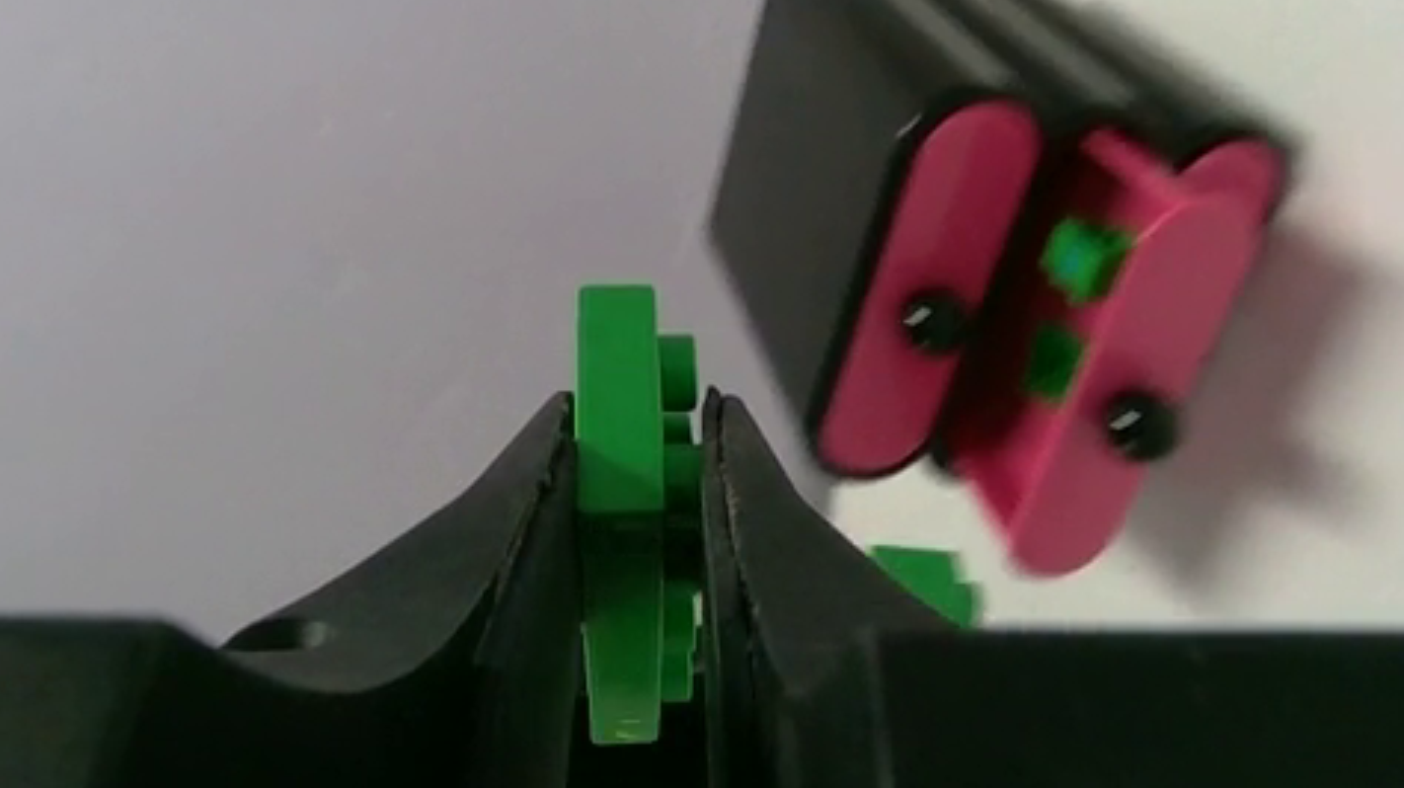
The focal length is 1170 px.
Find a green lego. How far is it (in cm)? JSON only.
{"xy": [1085, 256], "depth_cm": 46.0}
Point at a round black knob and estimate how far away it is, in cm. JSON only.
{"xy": [1144, 428], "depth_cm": 42.9}
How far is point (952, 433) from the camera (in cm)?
54.6
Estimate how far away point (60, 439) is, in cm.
77.0
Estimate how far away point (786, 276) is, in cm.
54.3
